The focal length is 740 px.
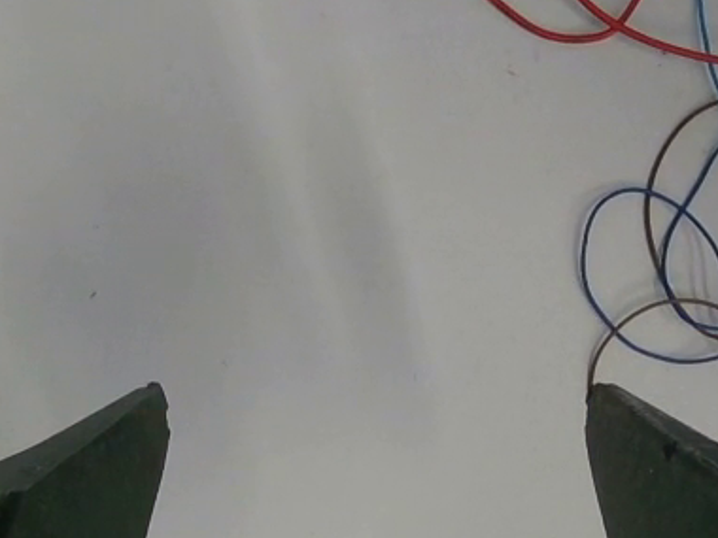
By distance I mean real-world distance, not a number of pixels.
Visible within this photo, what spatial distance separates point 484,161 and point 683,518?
22.1 cm

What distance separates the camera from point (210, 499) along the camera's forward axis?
28.9 cm

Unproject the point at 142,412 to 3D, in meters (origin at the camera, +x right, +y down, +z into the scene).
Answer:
(-0.039, 0.026, 0.132)

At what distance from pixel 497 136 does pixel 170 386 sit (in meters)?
0.165

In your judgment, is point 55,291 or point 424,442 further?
point 424,442

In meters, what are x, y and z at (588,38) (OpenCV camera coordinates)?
(0.096, -0.096, 0.310)

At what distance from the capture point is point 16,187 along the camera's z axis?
27.9cm

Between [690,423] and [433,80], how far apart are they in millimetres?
187

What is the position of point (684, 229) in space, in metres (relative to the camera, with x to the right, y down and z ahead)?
(0.142, -0.017, 0.318)

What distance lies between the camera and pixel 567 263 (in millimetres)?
310

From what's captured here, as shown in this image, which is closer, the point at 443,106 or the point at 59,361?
the point at 59,361

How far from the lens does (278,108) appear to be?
11.54 inches

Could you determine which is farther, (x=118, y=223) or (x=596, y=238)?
(x=596, y=238)

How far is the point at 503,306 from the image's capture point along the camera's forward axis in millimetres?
306

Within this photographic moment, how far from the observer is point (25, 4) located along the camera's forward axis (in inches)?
11.02

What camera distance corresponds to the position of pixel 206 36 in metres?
0.289

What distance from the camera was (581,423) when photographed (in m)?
0.312

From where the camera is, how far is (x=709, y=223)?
319 millimetres

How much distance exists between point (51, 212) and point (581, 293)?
0.214 metres

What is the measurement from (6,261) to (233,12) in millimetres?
127

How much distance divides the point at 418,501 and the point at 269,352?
0.289 feet
